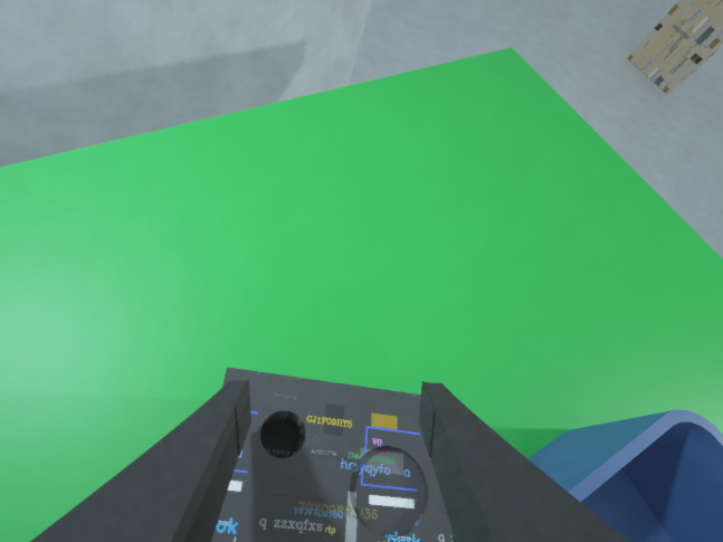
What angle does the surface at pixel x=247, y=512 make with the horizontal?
roughly 0 degrees

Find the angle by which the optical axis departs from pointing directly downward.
roughly 33 degrees

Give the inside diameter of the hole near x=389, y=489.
roughly 31 mm

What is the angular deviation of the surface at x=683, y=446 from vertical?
roughly 0 degrees

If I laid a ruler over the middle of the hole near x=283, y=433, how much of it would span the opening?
roughly 17 mm

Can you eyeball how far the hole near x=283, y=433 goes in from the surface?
roughly 24 mm

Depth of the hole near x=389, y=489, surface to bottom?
roughly 3 mm

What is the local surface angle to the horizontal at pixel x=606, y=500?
roughly 0 degrees

